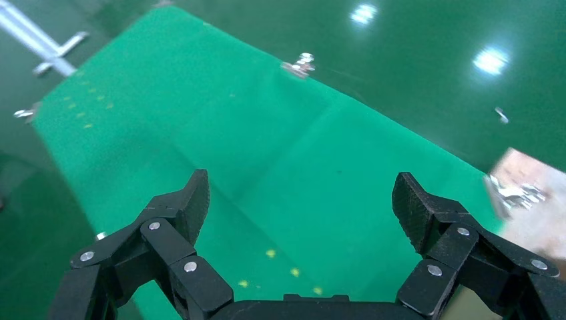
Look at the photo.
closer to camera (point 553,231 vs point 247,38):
Point 553,231.
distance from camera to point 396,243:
496 millimeters.
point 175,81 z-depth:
867 millimeters.
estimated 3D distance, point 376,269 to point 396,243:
57 millimeters.
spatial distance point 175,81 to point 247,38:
250 millimeters.
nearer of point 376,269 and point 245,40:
Point 376,269.
